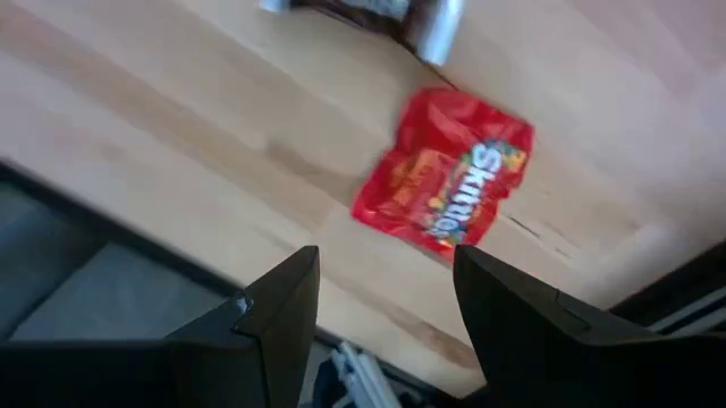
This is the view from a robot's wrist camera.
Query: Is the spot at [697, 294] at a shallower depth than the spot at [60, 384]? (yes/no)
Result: no
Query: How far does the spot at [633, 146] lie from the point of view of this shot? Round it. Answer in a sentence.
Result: Along the camera's viewing axis, the spot at [633, 146] is 7 inches out.
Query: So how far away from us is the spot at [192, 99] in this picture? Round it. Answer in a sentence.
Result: From the lens, the spot at [192, 99] is about 7 inches away.
